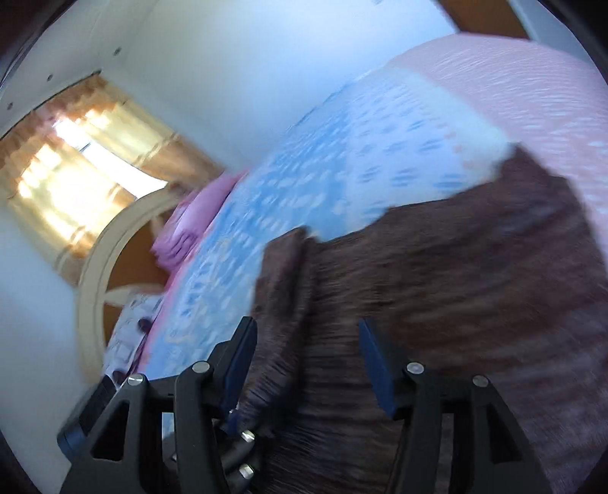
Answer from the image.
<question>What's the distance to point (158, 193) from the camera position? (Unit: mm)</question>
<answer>1377mm</answer>
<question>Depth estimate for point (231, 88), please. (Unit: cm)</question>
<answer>170.6cm</answer>
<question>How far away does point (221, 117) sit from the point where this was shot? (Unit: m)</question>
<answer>1.959m</answer>
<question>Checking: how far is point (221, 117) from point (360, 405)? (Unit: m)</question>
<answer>2.590m</answer>
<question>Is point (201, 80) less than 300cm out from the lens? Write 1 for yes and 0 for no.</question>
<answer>1</answer>
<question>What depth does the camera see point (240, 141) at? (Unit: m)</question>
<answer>2.168m</answer>
